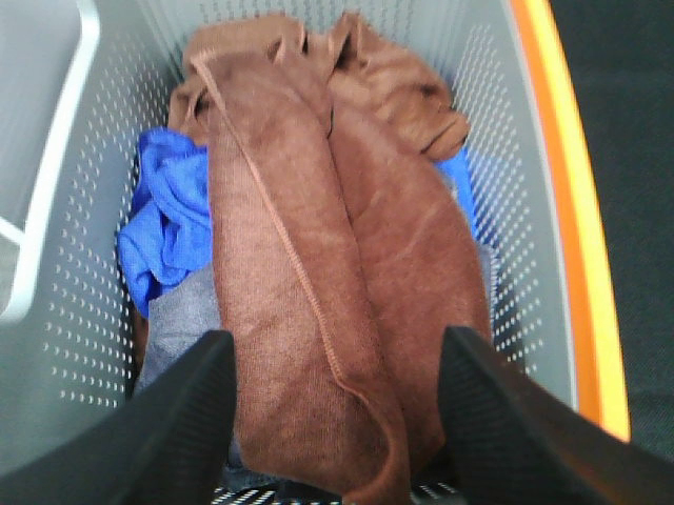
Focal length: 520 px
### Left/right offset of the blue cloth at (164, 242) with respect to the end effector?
0.111 metres to the left, roughly.

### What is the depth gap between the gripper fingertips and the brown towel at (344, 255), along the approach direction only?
The brown towel at (344, 255): 0.196 metres.

